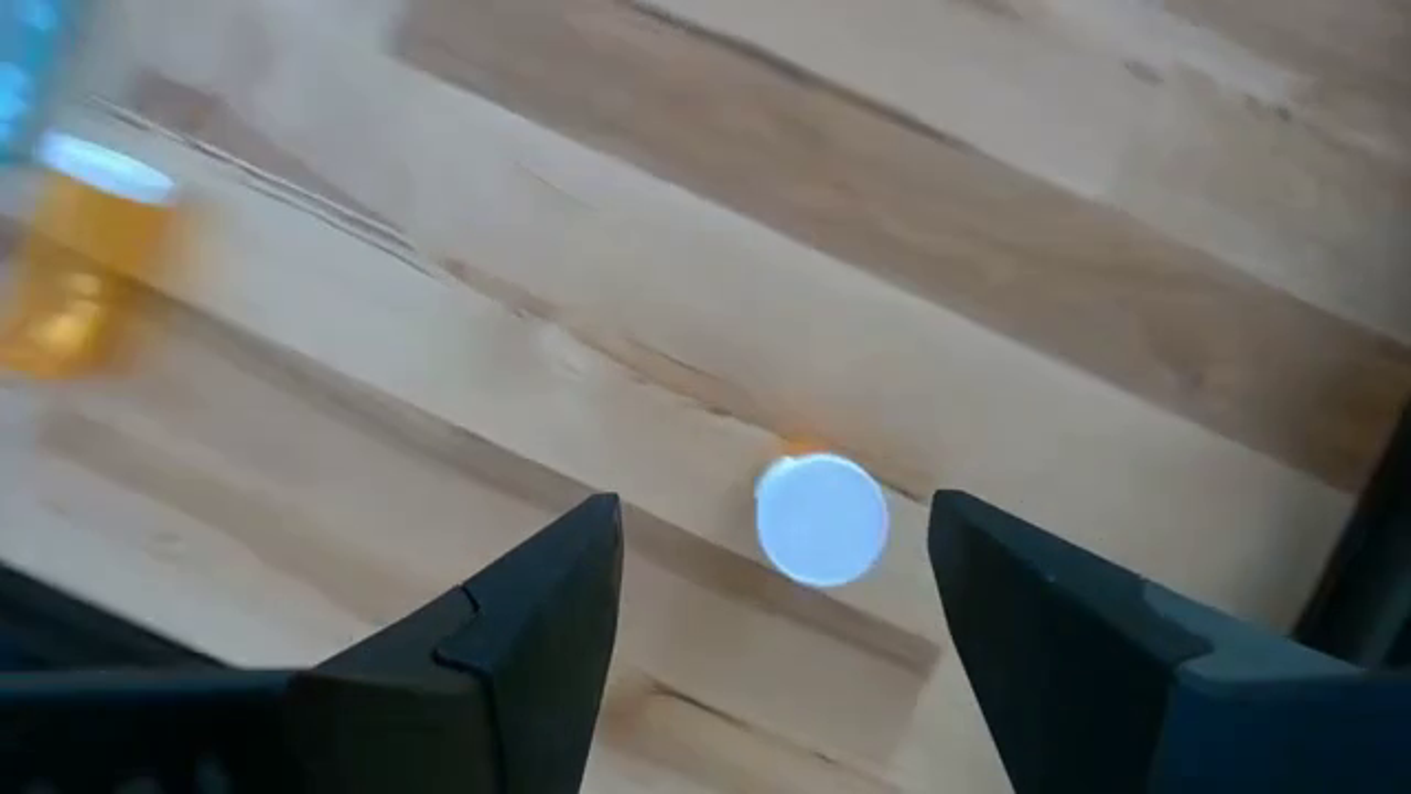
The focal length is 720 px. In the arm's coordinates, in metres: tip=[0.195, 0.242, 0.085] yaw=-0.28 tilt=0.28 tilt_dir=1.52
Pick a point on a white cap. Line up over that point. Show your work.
White cap: at (821, 506)
Going straight down, the gripper lands at: (784, 474)
Gap right in the image ≈ 0.007 m
Gap up in the image ≈ -0.006 m
Image right, in the arm's axes = (cos(yaw), sin(yaw)) = (cos(-0.28), sin(-0.28)) = (0.961, -0.276)
Image up, in the arm's axes = (-sin(yaw), cos(yaw)) = (0.276, 0.961)
Move = gap right * image right + gap up * image up = 0.007 * (0.961, -0.276) + (-0.006) * (0.276, 0.961) = (0.005, -0.008) m
Goal = tip + move = (0.195, 0.242) + (0.005, -0.008) = (0.200, 0.234) m
Distance to move = sqrt(0.005^2 + (-0.008)^2) = 0.009 m
Lined up before the move (within 0.02 m)? 0.009 < 0.02, so yes
